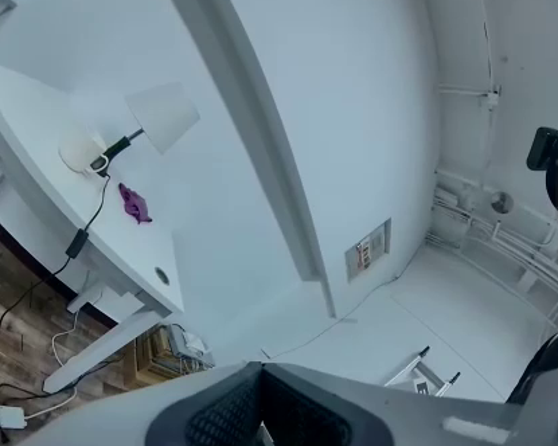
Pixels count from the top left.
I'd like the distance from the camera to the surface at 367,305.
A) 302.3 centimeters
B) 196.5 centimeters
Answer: B
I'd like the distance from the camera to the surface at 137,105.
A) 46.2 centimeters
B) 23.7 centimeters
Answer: A
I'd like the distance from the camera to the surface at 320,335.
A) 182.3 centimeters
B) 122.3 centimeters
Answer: A
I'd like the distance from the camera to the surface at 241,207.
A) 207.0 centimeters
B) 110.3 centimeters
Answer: B
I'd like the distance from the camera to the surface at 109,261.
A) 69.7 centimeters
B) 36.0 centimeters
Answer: B
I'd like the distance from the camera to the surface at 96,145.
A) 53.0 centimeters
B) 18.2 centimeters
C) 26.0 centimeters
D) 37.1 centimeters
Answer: D
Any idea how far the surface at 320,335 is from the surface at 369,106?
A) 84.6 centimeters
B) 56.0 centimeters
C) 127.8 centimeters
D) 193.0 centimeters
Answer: D
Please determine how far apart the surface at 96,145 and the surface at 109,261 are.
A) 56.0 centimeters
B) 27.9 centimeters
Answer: B
